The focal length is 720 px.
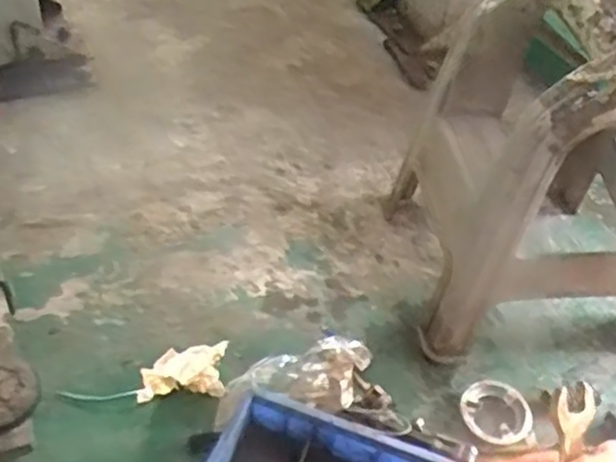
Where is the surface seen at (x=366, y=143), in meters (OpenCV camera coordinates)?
(0.131, -0.197, 1.616)

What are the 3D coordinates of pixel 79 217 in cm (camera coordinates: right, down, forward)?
(-44.0, -2.6, 146.0)

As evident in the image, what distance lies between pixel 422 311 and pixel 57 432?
0.617 m

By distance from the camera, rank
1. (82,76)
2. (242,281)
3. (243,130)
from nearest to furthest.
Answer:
(242,281) < (243,130) < (82,76)

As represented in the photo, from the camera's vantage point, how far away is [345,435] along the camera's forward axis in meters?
1.078

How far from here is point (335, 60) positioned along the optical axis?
183.6cm

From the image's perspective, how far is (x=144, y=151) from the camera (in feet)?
5.432

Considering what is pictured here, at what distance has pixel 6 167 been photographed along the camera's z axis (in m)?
1.506

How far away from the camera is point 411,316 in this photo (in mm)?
1291

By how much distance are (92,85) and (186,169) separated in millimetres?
437

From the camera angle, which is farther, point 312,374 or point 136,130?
point 136,130

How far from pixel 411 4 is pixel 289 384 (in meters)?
1.235

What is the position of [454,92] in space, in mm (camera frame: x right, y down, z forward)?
(272, -257, 1320)

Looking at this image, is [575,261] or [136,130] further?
[136,130]

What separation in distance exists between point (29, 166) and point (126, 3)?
657 mm

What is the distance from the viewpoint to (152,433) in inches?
44.59

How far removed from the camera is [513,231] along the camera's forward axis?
1102 mm

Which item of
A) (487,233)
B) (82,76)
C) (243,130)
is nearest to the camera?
(487,233)

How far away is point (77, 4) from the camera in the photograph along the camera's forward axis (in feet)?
6.379

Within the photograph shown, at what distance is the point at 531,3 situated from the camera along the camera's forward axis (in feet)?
3.886

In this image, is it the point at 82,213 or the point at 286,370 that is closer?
the point at 286,370

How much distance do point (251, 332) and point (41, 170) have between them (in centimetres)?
57.6

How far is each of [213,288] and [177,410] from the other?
0.265 m
